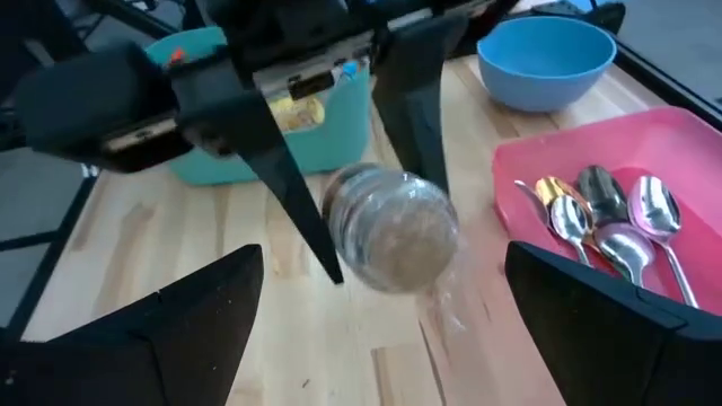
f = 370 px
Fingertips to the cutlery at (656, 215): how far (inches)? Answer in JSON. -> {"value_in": 12.7}
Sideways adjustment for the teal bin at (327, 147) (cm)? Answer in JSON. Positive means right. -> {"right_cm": -4.7}
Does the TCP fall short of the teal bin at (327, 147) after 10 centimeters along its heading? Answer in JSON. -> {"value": true}
